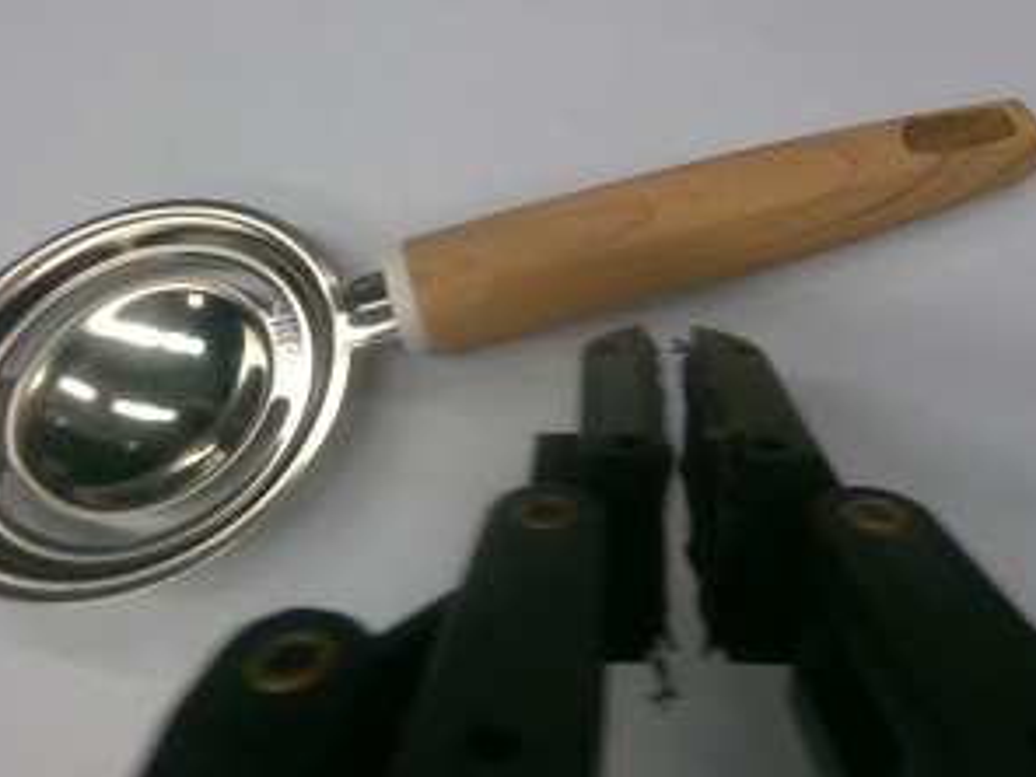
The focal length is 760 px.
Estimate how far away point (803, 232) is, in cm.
13.5
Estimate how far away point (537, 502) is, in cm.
7.6
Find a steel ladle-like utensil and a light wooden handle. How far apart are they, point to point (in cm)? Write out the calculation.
Steel ladle-like utensil: pixel (124, 393), depth ≈ 12.6 cm
Light wooden handle: pixel (568, 257), depth ≈ 12.7 cm
Offset in the image plane ≈ 7.8 cm
Depth offset = 12.7 - 12.6 = 0.1 cm
Total distance = sqrt(offset in the image plane^2 + depth offset^2) = sqrt(7.8^2 + 0.1^2) = 7.8 cm
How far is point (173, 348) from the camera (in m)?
0.13
